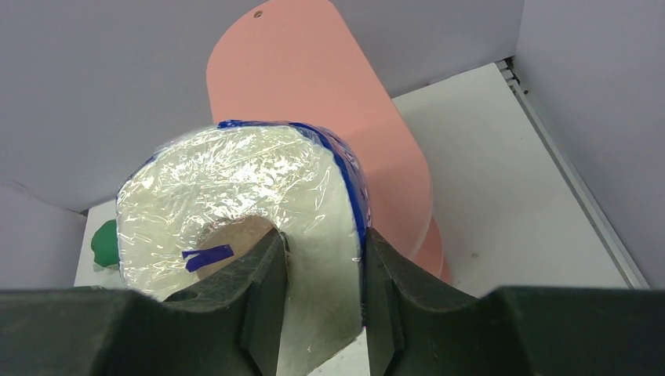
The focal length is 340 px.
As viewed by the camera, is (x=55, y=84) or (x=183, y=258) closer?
(x=183, y=258)

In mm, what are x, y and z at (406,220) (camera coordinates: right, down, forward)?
(58, 25, 260)

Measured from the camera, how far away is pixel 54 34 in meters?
0.53

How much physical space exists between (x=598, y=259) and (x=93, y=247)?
37.69 inches

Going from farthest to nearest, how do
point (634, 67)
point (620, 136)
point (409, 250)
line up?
1. point (620, 136)
2. point (634, 67)
3. point (409, 250)

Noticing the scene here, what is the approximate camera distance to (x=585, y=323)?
32 mm

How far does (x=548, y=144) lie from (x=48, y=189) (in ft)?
3.74

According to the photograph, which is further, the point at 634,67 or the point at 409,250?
the point at 634,67

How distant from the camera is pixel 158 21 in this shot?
21.07 inches

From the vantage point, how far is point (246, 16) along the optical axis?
446mm

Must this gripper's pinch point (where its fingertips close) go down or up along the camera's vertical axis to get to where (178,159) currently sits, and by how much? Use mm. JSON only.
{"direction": "up", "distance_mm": 29}

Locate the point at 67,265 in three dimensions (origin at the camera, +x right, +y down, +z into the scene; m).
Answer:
(-0.696, 0.206, 0.890)

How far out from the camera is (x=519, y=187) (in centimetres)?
59.0

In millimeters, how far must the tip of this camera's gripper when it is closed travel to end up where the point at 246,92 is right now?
275

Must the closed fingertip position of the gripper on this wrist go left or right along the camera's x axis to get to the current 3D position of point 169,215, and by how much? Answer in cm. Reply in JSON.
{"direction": "left", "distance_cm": 5.9}

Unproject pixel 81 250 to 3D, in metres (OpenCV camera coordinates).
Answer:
(-0.694, 0.175, 0.938)

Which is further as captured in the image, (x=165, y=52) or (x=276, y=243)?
(x=165, y=52)

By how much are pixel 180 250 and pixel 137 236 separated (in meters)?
0.02

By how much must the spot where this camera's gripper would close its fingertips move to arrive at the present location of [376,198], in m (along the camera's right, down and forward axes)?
(0.041, -0.009, 0.125)

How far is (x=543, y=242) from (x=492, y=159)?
0.17 m

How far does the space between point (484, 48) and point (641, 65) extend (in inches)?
12.91

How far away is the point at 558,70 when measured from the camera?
1.873ft

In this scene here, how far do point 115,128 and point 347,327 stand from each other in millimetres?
769

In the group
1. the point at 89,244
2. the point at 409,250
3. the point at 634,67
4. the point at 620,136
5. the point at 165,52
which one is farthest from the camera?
the point at 89,244

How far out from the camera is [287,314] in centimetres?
12.6

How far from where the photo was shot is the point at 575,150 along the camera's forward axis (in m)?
0.59

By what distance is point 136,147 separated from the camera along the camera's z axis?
30.43 inches
